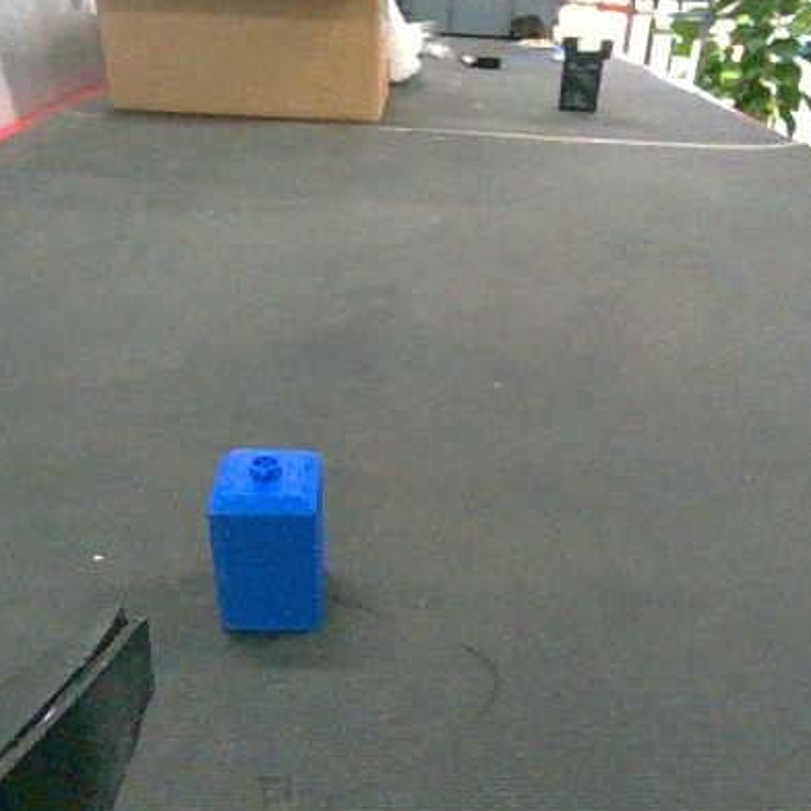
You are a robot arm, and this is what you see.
### Does the blue container at pixel 267,501 fit in 10 centimetres of space side to side?
Yes

### Depth reading at the blue container at pixel 267,501, in cm? Digits only.
35.2

### How long is the blue container at pixel 267,501 in actual size, in cm? Digits only.
8.4

